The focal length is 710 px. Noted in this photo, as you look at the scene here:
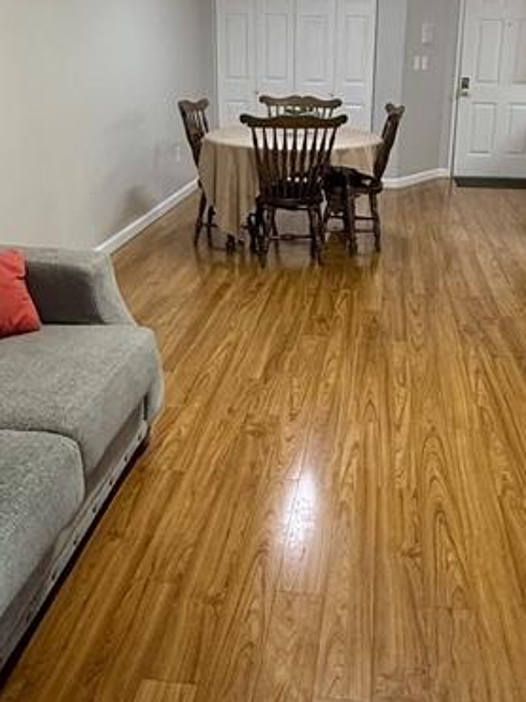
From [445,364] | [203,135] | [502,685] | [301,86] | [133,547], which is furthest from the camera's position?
[301,86]

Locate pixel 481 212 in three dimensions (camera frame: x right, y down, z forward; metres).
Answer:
(1.84, -1.17, 5.77)

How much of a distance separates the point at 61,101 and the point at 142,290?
113 cm

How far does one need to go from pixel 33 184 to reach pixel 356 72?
375 centimetres

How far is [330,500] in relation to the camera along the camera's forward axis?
2.23 m

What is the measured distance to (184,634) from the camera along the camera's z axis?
5.78ft

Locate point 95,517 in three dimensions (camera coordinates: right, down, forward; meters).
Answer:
(-0.48, 0.47, 2.13)

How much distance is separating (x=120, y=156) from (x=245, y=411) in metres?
2.70

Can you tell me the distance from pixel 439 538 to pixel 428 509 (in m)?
0.13

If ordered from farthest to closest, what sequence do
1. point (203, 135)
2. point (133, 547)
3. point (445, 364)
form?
point (203, 135) > point (445, 364) > point (133, 547)

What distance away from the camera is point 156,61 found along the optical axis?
525cm

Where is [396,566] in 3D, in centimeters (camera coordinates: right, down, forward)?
(36, 57, 196)

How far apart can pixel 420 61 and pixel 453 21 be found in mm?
651

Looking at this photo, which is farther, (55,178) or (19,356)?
(55,178)

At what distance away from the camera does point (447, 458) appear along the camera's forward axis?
2.44m

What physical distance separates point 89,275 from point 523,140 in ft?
19.4

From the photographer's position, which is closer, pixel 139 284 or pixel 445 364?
pixel 445 364

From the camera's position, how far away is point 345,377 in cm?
301

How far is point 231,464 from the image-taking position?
7.93ft

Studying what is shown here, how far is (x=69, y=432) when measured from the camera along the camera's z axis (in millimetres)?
1773

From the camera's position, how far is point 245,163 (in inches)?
171

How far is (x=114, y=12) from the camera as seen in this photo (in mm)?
4410

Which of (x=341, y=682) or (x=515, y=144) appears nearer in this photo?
(x=341, y=682)
